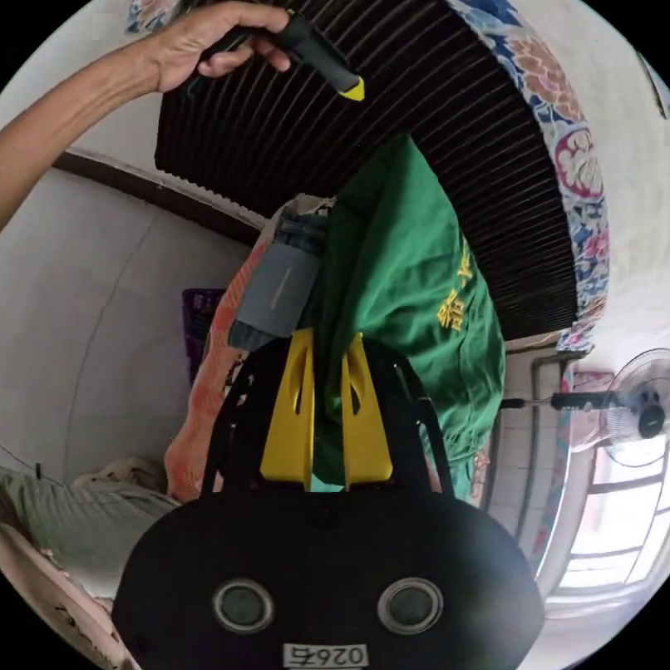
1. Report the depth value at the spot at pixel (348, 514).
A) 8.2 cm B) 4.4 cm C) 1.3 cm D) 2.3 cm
B)
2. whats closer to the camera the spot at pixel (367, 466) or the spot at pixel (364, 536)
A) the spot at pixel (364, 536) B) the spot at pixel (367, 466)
A)
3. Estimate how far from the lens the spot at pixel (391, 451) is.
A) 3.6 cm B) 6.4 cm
B)
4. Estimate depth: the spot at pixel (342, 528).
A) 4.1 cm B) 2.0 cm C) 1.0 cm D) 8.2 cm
A)
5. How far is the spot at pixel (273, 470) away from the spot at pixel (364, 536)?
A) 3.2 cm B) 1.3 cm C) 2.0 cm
A)
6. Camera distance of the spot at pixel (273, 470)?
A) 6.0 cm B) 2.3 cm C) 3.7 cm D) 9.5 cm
A)
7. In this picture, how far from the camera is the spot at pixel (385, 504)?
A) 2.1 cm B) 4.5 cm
B)
